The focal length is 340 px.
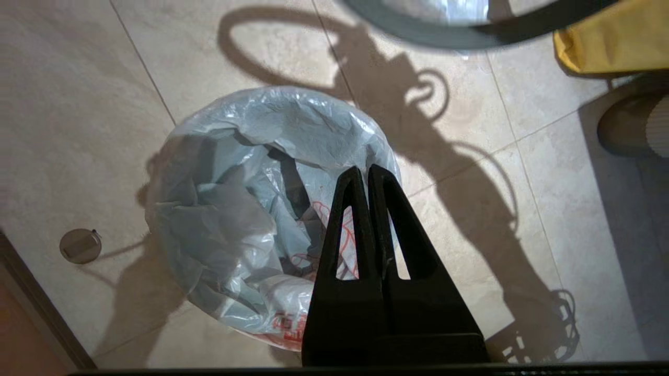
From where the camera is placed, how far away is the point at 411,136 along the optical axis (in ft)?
2.173

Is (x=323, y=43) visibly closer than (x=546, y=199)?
Yes

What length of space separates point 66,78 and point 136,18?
142mm

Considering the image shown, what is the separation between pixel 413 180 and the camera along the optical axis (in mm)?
674

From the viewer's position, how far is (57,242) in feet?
1.811

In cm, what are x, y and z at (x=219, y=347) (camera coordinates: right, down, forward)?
(-21.3, 28.4, 62.4)

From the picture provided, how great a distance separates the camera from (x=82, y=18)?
0.514 meters

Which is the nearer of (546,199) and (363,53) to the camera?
(363,53)

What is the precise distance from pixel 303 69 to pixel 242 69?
0.105m

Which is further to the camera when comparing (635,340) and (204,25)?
(635,340)

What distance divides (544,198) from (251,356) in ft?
2.303

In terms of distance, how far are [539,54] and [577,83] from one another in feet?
0.393

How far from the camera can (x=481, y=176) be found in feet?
2.323

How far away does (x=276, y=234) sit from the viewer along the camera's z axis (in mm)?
453

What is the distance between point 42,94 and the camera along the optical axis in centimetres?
52.0

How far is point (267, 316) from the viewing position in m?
0.371

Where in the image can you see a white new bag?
[245,173]

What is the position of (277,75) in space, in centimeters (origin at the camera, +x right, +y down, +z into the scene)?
(-10.0, -20.7, 59.2)
